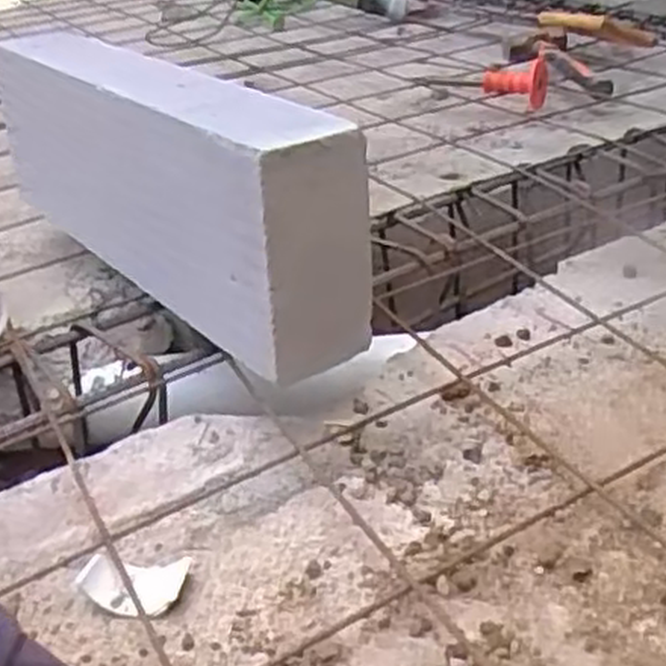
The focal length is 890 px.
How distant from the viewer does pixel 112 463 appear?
76.8 cm

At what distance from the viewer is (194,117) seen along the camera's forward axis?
0.714m

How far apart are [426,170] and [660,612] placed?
32.55 inches

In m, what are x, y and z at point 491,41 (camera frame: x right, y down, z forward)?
(0.338, -0.625, 1.860)

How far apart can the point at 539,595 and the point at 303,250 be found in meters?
0.302

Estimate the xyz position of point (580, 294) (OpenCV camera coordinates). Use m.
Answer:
(0.257, -0.041, 0.923)

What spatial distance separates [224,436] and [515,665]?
0.327 m

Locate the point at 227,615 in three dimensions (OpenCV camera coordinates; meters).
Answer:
(-0.069, 0.183, 0.605)

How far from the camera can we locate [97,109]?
86.9 centimetres

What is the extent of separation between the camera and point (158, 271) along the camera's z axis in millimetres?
860

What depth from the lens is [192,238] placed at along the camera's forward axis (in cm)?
77.9

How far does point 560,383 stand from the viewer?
2.579 feet

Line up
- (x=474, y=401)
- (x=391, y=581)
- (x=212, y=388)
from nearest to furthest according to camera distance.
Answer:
(x=391, y=581) → (x=474, y=401) → (x=212, y=388)

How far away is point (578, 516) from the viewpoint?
2.060 feet

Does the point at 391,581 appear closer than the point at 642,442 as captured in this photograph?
Yes

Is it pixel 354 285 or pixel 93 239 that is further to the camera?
pixel 93 239

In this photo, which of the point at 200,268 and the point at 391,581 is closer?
the point at 391,581

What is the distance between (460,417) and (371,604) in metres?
0.211

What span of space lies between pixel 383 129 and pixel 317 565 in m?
0.944

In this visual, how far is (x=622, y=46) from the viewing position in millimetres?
1739

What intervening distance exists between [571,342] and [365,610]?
1.191 feet

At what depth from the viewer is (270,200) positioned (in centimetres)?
65.4

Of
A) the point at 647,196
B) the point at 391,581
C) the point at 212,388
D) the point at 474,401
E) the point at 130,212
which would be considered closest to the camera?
the point at 391,581
